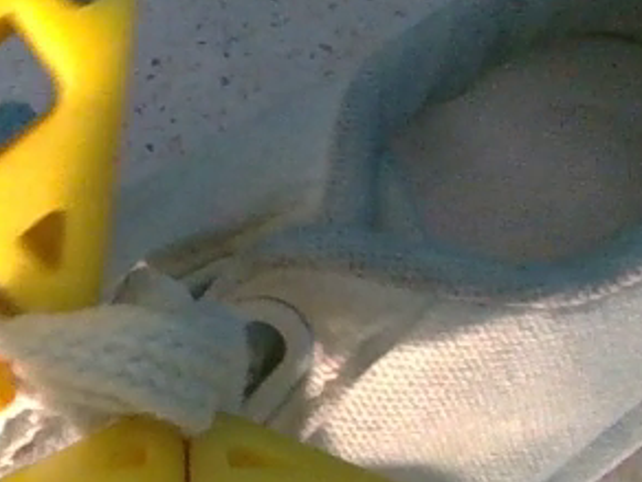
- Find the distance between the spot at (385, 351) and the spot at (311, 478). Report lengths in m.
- About 0.029 m.
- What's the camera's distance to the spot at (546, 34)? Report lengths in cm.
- 14.6 cm.
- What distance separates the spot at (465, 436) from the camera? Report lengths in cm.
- Around 11.8 cm.
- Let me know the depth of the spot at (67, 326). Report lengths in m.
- I'd estimate 0.077 m.
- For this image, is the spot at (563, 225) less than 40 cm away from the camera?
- Yes
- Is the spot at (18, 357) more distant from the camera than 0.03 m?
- Yes
